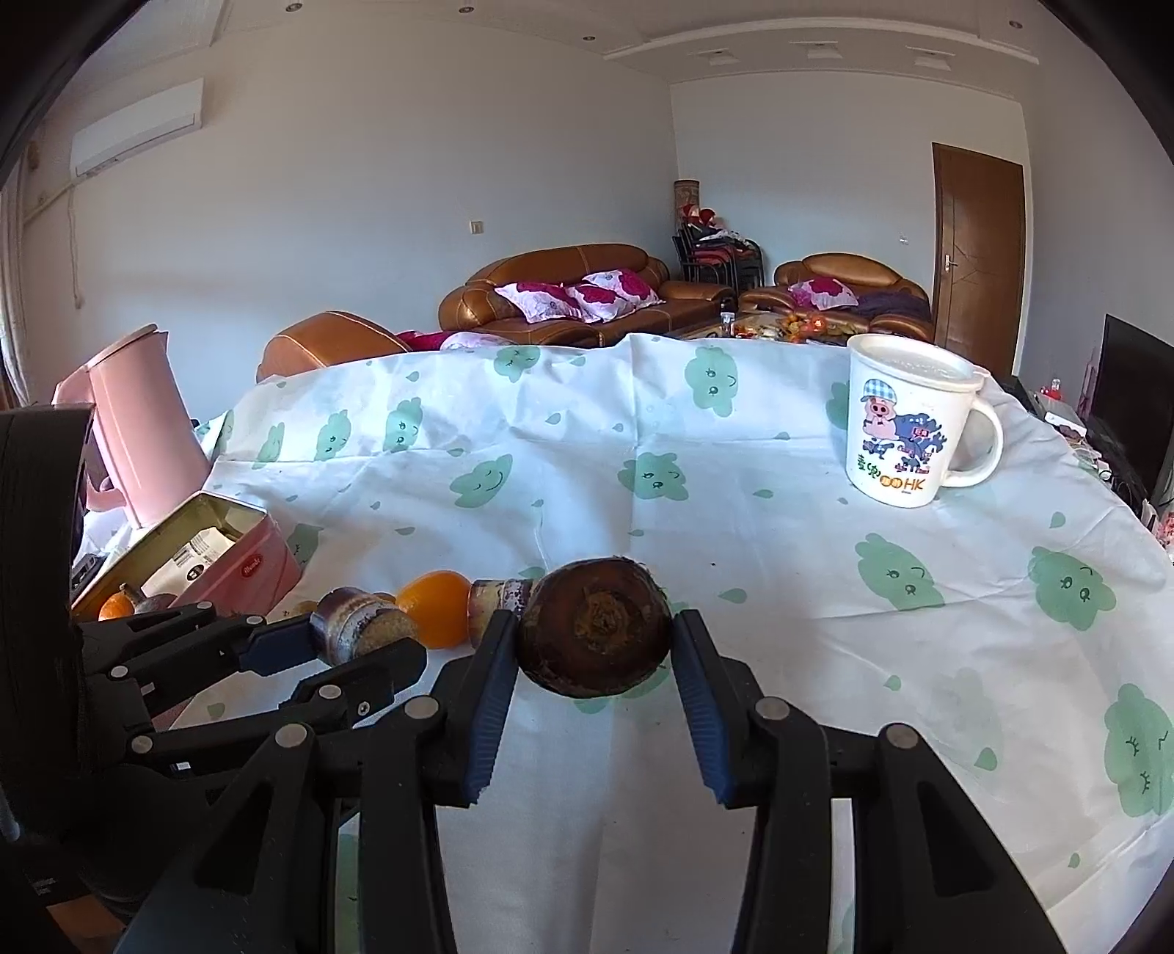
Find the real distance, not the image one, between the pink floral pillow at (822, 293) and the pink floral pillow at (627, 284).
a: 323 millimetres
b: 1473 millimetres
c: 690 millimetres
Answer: b
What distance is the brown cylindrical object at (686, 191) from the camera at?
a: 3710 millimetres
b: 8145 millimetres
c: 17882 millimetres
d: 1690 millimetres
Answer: a
